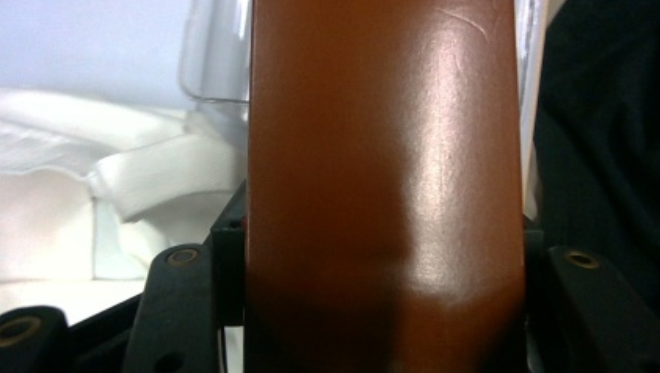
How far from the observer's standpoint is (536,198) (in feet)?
0.94

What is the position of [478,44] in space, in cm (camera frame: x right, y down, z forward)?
(3.0, -2.9, 6.9)

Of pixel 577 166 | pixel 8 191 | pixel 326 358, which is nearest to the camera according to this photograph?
pixel 326 358

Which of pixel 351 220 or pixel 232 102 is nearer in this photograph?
pixel 351 220

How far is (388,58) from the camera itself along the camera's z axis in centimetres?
6.9

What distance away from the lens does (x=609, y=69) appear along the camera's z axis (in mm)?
289

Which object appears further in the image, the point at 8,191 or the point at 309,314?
the point at 8,191

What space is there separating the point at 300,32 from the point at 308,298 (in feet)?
0.18

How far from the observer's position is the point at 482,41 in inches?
2.72

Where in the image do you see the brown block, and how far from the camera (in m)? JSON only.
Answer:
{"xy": [381, 179], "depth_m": 0.068}

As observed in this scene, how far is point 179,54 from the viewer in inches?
9.33

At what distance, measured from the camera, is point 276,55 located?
7.0 cm

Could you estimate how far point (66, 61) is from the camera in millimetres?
240

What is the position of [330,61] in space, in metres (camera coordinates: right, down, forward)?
(0.000, -0.026, 0.070)

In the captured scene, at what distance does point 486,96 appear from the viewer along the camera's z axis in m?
0.07

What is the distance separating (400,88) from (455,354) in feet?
0.18

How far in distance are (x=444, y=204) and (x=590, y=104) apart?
0.999 feet

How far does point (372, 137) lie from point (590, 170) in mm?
303
